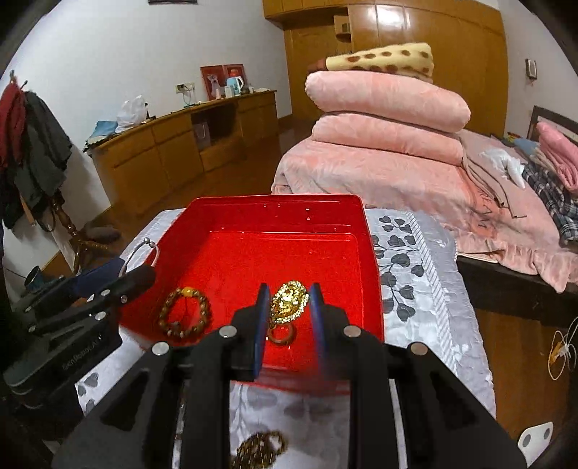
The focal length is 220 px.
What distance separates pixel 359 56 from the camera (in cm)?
60.9

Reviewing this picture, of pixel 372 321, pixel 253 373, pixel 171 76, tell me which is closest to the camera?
pixel 253 373

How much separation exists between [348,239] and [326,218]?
4.5 centimetres

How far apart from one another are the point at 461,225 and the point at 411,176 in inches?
8.97

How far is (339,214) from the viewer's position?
0.30 metres

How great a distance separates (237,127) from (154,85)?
998 mm

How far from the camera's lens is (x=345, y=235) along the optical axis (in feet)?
1.04

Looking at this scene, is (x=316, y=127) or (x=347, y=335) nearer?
(x=347, y=335)

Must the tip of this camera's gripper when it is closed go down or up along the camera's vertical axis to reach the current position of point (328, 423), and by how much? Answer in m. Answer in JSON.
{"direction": "down", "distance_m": 0.120}

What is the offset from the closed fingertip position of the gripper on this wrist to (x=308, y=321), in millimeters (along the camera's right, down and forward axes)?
(19, 52, 91)

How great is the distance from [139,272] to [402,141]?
844mm

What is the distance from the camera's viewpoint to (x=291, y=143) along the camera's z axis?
2.38 m

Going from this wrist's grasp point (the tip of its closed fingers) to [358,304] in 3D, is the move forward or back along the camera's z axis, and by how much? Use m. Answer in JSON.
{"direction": "forward", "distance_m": 0.102}

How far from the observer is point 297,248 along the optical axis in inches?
12.29

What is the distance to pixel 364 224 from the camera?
246 mm

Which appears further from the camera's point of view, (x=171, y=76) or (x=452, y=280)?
(x=171, y=76)

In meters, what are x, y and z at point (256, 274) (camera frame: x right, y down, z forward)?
(-0.043, 0.048, 0.280)

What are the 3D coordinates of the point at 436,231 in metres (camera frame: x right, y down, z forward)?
(0.241, -0.010, 0.307)

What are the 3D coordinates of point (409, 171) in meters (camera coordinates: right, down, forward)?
(0.394, -0.216, 0.631)

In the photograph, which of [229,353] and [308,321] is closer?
[229,353]

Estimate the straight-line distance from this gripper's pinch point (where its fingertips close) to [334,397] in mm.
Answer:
113

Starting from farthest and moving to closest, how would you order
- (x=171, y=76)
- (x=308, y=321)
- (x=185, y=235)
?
(x=171, y=76) → (x=185, y=235) → (x=308, y=321)

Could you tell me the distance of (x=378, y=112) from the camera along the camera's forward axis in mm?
670

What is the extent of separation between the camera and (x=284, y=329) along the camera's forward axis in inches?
8.41

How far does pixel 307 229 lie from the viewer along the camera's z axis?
0.33m

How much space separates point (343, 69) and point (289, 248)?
776 mm

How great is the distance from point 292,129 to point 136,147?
7.578ft
